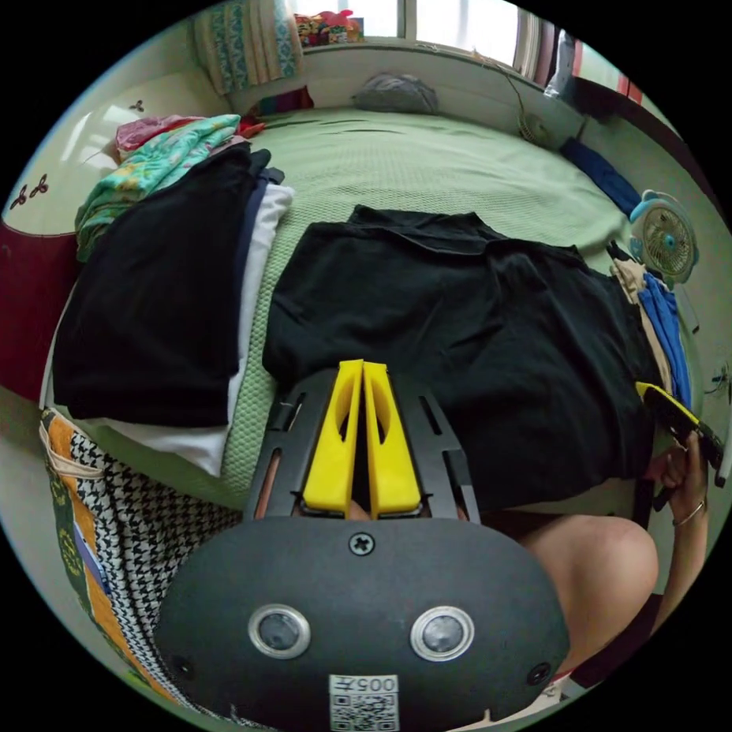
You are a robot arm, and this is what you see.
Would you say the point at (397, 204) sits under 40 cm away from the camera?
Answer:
Yes
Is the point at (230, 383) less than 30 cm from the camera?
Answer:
Yes
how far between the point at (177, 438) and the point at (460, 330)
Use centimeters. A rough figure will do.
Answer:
31 cm
